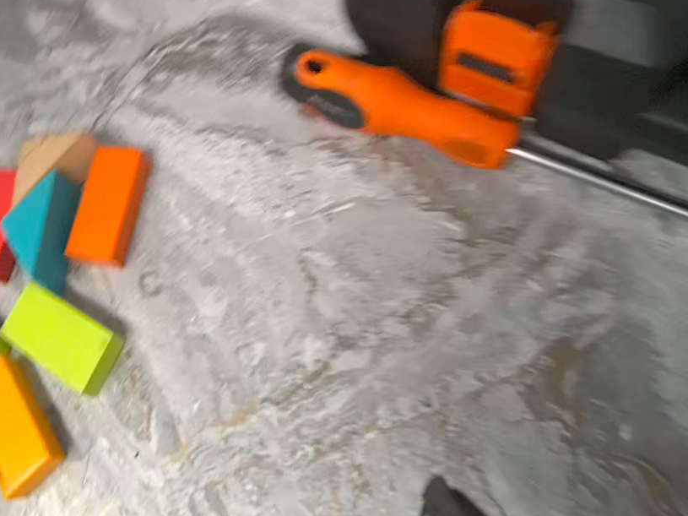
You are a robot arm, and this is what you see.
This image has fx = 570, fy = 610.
What is the distance between the camera and the spot at <409, 138>, in meters? Answer: Approx. 0.290 m.
What is the distance between the camera and the spot at <113, 392>, in meters? Answer: Approx. 0.261 m.
What is the distance between the camera and the spot at <210, 5>, in meters? Answer: Approx. 0.331 m.
What is the distance between the camera and the spot at <95, 38>, in meters? Answer: Approx. 0.333 m.
What is the distance between the camera and the spot at <437, 32>, in meters? Answer: Approx. 0.243 m.
